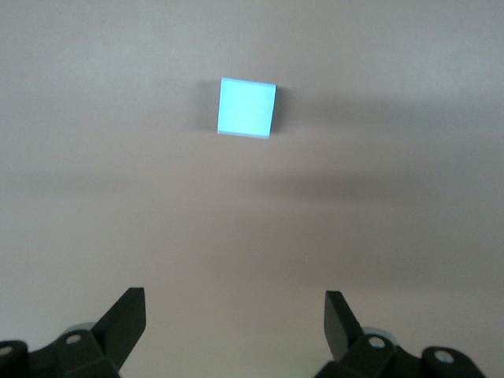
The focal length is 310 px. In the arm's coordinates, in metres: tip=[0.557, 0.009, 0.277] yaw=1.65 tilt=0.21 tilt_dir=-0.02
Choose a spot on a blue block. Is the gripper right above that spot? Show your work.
Blue block: at (247, 108)
Where the gripper would land: (251, 178)
Error right in the picture ≈ 0.000 m
Error up in the picture ≈ 0.097 m
Picture right, in the arm's axes = (cos(yaw), sin(yaw)) = (cos(1.65), sin(1.65)) = (-0.079, 0.997)
Picture up, in the arm's axes = (-sin(yaw), cos(yaw)) = (-0.997, -0.079)
Move = error right × picture right + error up × picture up = 0.000 × (-0.079, 0.997) + 0.097 × (-0.997, -0.079) = (-0.097, -0.008) m
New position = tip + move = (0.557, 0.009) + (-0.097, -0.008) = (0.460, 0.001) m
Length of the move = √((-0.097)² + (-0.008)²) = 0.097 m
Lined up (within 0.02 m)? 0.097 ≥ 0.02, so no
